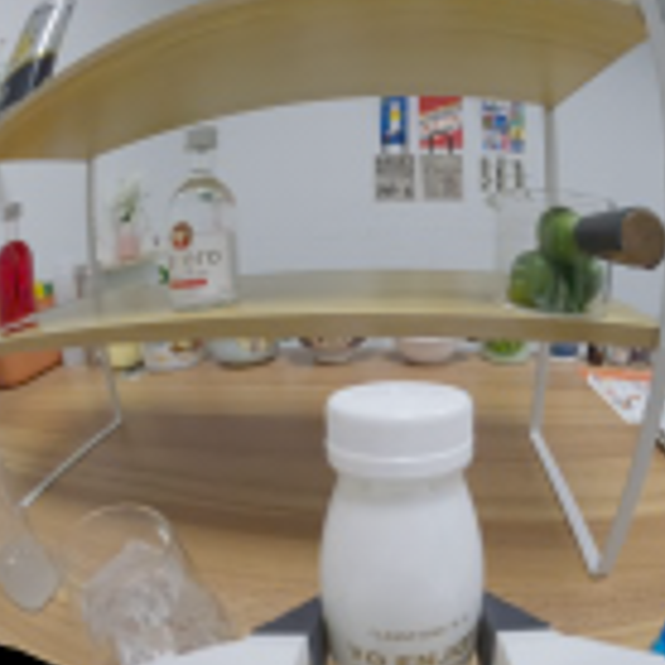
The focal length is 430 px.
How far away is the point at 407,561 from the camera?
0.083m

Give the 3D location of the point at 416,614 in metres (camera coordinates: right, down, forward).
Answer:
(0.018, 0.065, 0.081)

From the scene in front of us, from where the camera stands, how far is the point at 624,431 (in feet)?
1.190

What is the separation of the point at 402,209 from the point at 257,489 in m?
1.790

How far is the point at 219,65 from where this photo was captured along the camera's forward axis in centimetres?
23.1

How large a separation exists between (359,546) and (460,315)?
0.361ft

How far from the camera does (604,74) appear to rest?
60.06 inches

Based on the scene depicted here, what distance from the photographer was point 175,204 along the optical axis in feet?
0.662

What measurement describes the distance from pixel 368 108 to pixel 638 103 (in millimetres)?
1433

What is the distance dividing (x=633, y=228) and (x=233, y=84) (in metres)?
0.289

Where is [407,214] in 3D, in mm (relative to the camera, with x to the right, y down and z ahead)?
(336, -566, 1921)

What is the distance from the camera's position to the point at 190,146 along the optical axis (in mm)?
202

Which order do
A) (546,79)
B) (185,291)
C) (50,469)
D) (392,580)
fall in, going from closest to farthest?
1. (392,580)
2. (185,291)
3. (546,79)
4. (50,469)

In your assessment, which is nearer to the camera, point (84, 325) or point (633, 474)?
point (633, 474)

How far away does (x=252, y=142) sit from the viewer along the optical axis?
1976 millimetres

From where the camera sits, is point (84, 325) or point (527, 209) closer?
point (527, 209)

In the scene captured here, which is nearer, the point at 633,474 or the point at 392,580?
the point at 392,580

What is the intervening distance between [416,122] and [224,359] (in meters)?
1.661

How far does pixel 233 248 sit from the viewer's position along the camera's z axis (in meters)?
0.214

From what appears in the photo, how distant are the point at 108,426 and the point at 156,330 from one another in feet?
1.070

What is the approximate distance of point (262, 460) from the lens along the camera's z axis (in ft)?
1.216

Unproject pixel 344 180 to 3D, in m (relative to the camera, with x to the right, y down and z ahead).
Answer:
(0.040, -0.736, 1.942)

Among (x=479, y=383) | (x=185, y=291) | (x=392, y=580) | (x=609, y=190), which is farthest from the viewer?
(x=609, y=190)
